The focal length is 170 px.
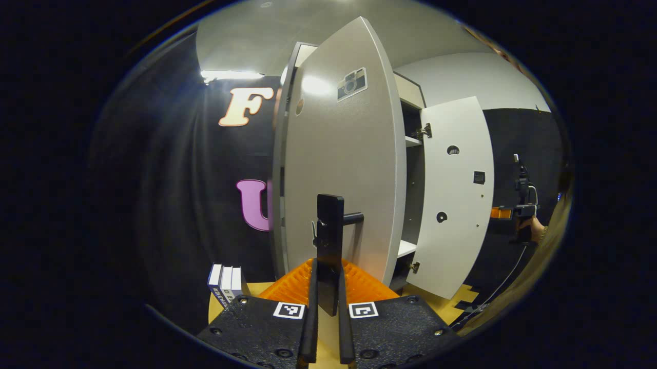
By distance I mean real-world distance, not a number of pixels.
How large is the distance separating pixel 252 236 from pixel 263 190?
26.7 centimetres

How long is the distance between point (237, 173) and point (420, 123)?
0.824m

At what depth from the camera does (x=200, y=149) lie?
0.602 meters

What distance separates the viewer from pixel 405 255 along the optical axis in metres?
0.576

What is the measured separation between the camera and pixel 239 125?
0.688 meters

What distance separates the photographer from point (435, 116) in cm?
43.0

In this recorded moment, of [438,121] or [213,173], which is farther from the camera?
[213,173]

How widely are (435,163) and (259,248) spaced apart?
87.8 cm

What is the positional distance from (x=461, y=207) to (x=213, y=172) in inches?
39.25

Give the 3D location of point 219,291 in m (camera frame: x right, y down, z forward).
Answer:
(-0.305, 0.337, 0.292)

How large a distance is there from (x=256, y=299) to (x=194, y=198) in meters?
0.777

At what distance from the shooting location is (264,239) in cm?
74.6

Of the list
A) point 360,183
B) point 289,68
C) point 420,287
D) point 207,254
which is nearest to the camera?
point 360,183

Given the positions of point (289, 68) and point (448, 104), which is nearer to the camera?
point (289, 68)

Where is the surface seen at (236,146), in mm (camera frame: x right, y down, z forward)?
(-443, -224, 688)

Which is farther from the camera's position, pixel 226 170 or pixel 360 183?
pixel 226 170

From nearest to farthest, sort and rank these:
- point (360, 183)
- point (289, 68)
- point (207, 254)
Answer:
point (360, 183), point (289, 68), point (207, 254)

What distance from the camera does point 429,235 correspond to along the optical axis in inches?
18.95

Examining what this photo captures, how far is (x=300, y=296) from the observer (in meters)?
0.078

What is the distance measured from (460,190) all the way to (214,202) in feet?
3.203

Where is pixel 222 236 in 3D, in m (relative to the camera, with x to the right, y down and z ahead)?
(-0.516, 0.276, 0.648)

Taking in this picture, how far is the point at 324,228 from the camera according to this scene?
0.111 metres

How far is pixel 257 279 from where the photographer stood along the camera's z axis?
0.712 meters
